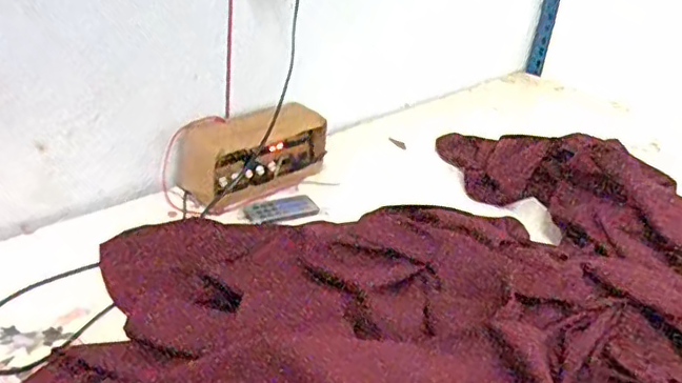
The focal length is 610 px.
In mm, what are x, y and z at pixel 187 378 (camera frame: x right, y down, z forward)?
(-107, 130, 426)

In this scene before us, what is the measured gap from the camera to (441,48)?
1.10 metres

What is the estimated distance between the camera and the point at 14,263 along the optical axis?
59.3 cm

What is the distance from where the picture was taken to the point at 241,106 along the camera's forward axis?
2.580 ft

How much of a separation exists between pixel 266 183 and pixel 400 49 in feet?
1.38

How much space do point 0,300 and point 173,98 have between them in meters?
0.32

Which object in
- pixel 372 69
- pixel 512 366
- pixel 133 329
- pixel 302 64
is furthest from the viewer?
pixel 372 69

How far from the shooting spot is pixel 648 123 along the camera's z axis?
1101 mm

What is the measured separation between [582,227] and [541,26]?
65.1cm

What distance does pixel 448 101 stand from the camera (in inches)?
43.83

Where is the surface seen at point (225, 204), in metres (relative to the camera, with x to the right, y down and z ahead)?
(-0.136, 0.016, 0.723)

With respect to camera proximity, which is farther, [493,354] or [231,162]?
[231,162]

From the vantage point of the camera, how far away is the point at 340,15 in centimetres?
91.4

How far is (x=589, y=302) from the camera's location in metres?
0.53

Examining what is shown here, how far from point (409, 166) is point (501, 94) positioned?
0.42m

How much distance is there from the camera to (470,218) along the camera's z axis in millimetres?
582

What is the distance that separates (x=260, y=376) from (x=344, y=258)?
0.484 feet

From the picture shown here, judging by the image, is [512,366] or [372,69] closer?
[512,366]

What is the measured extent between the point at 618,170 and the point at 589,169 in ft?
0.11

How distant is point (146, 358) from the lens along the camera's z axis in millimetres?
450

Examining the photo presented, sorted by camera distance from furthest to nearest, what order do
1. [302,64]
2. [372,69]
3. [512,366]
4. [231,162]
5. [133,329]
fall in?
[372,69] > [302,64] > [231,162] > [133,329] > [512,366]

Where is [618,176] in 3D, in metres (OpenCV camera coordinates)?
(0.321, -0.018, 0.707)

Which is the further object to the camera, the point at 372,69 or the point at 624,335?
the point at 372,69
